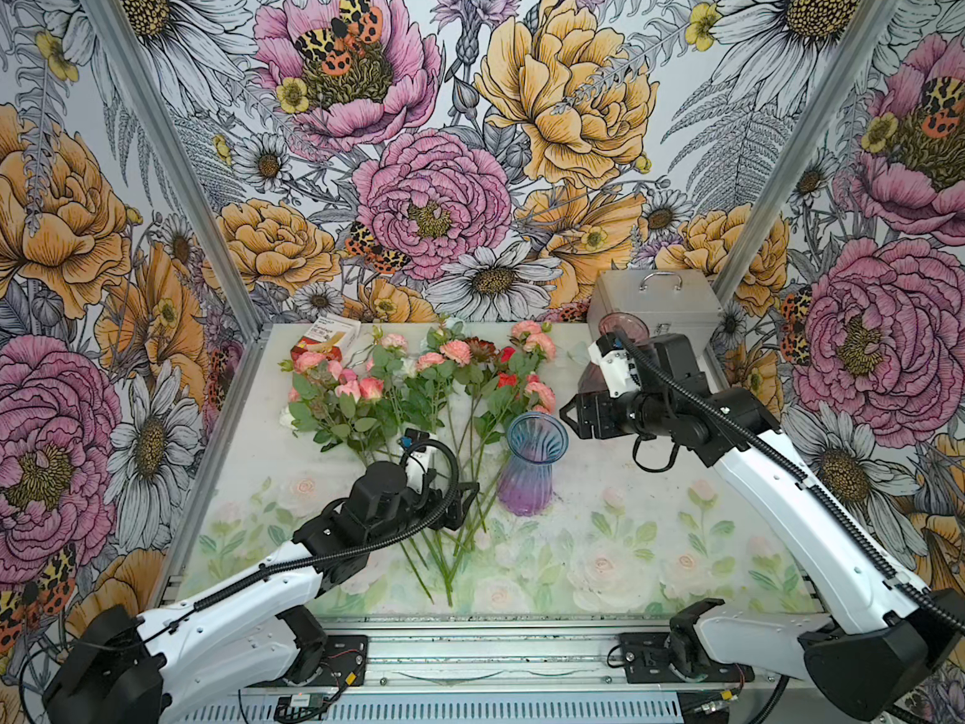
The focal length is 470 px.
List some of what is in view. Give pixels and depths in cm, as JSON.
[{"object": "red white small box", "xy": [331, 334], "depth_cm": 116.5}]
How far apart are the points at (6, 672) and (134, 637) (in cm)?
32.8
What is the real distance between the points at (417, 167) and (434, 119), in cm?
9.7
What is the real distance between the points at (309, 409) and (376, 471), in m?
0.458
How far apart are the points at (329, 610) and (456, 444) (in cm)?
38.2
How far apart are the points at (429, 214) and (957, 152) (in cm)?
83.8
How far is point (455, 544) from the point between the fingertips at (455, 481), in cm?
15.2
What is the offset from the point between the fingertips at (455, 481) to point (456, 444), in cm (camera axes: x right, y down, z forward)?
-0.1, -3.2, 19.6
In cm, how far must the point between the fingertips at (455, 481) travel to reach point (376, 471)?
21.2
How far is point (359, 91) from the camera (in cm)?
85.0
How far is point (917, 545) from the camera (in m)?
0.700
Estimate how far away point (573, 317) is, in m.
1.269
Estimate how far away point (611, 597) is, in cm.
82.1
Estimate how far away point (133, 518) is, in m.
0.820
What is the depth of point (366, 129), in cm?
89.8
